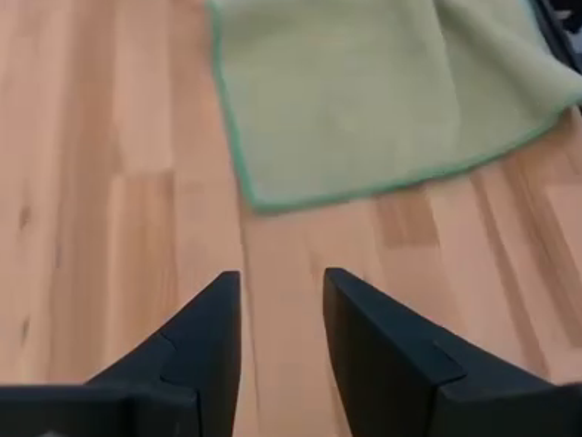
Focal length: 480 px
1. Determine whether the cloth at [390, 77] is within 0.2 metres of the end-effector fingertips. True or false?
false
